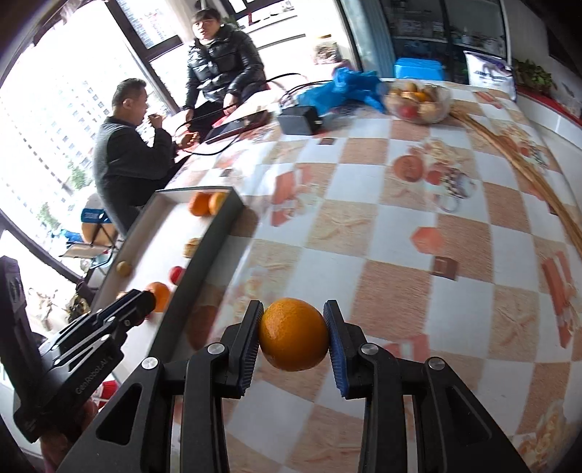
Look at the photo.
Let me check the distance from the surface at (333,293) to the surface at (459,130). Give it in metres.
0.318 metres

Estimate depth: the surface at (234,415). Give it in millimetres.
155 millimetres

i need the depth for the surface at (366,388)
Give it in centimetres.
6.2 centimetres

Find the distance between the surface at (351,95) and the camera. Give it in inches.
13.4 inches

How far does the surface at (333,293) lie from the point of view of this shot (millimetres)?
191 millimetres

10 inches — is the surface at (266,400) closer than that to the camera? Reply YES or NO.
YES

